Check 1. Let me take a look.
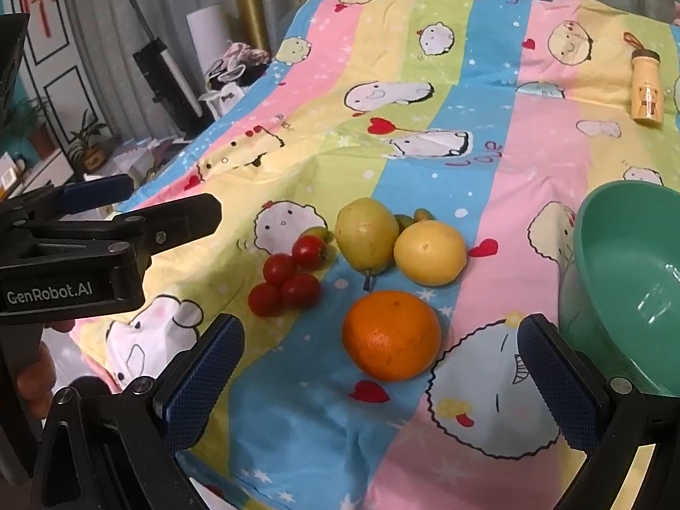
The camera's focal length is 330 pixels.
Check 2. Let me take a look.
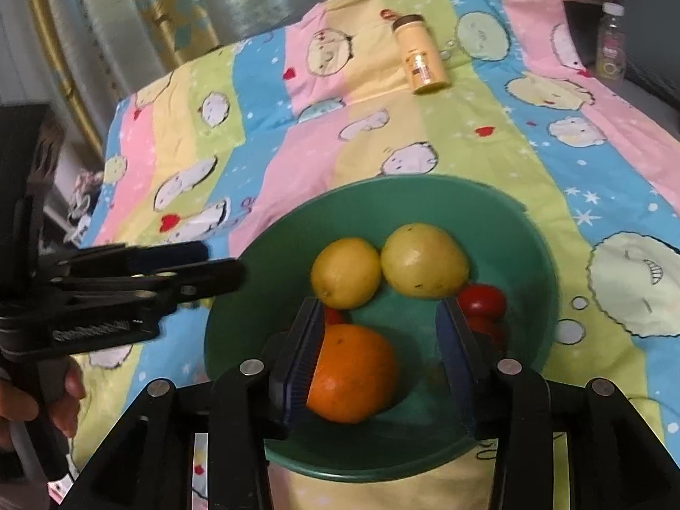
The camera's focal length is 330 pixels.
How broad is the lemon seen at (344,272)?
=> Approximately 54 millimeters.
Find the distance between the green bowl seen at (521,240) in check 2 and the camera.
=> I'd estimate 182 millimeters.
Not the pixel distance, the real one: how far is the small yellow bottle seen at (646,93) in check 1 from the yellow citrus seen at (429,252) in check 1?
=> Around 527 millimeters, point to point.
